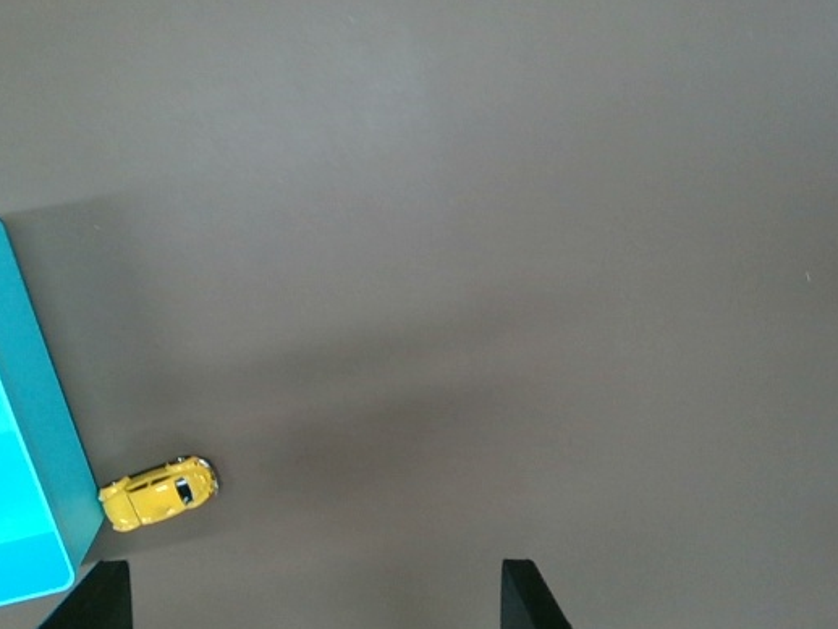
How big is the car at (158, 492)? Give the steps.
True size: about 10.9 cm
Edge pixels: (106, 512), (214, 473)
Size in pixels = sqrt((214 - 106)^2 + (512 - 473)^2) = 115 px
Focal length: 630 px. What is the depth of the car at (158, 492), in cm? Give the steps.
Depth = focal length * true size / size in pixels = 630 * 10.9 / 115 = 59.7 cm
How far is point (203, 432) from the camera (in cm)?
59.1
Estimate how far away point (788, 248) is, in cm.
56.8
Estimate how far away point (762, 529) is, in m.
0.63
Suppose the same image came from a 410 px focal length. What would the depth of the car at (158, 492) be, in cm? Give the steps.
Depth = focal length * true size / size in pixels = 410 * 10.9 / 115 = 38.9 cm
